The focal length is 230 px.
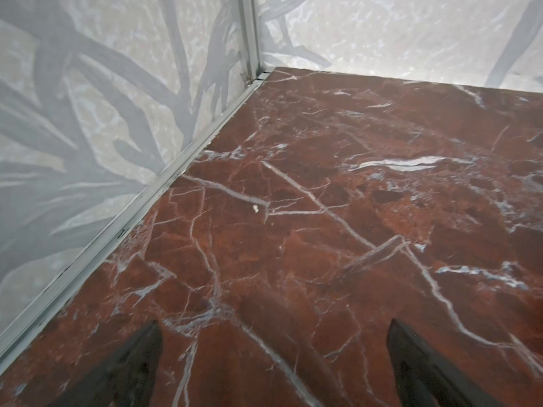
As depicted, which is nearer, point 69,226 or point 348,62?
point 69,226

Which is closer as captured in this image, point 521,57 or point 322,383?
point 322,383

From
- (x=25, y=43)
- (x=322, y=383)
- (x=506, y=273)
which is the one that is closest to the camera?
(x=322, y=383)

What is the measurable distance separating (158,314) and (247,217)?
0.096m

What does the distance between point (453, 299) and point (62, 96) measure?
35.5cm

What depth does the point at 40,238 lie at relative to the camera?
0.222m

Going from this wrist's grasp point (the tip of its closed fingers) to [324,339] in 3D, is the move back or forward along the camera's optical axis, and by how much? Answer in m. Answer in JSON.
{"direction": "forward", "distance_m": 0.050}

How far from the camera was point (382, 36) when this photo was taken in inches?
13.83

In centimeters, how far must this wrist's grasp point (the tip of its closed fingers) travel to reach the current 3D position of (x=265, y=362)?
6.1

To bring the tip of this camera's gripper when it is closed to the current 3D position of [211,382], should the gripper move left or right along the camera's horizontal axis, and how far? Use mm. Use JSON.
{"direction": "left", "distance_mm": 36}

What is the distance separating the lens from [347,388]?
12.9 cm

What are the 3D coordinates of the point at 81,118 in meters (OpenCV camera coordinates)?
(-0.190, -0.080, 0.230)

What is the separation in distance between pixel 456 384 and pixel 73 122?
0.316m

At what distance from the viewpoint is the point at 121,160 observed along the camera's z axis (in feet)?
0.907

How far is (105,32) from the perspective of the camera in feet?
0.756

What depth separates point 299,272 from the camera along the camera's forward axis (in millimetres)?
172

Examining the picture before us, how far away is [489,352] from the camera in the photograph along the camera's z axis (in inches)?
5.22

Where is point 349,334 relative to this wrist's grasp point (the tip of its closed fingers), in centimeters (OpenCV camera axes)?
(4.9, 2.7, 5.1)

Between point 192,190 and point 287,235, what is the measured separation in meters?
0.110

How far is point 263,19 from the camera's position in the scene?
403 millimetres

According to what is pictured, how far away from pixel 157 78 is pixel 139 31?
48 millimetres

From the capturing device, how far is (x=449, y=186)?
211 millimetres

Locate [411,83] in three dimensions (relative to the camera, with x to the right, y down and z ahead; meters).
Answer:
(0.207, -0.166, 0.334)

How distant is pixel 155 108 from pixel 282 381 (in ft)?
1.035

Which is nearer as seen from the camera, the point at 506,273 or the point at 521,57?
the point at 506,273

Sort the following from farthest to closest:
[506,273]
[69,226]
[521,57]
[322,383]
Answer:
[521,57] → [69,226] → [506,273] → [322,383]

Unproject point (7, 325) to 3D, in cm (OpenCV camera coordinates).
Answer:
(-24.0, 10.4, 21.2)
